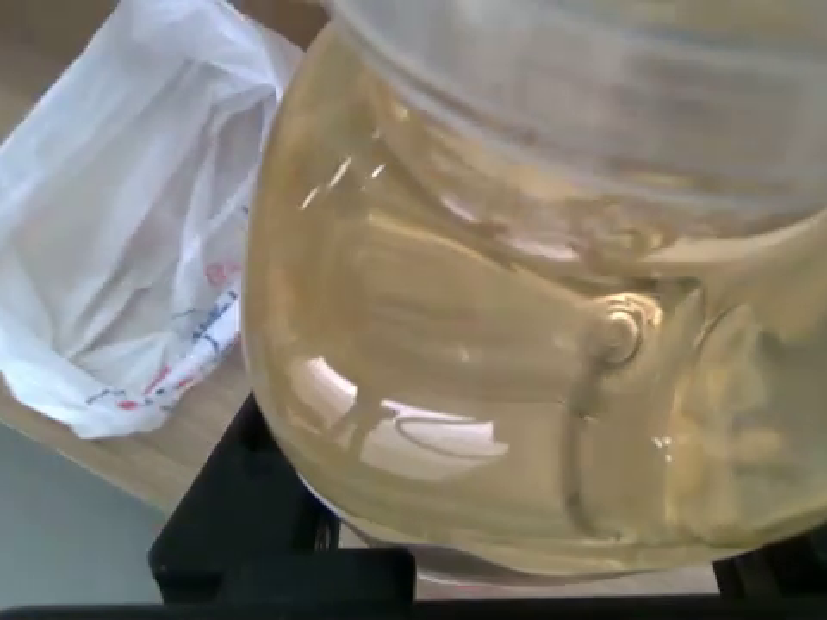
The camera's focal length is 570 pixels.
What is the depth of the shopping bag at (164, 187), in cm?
42.3
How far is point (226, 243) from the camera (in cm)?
48.7
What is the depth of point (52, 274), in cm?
45.0
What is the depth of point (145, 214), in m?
0.48
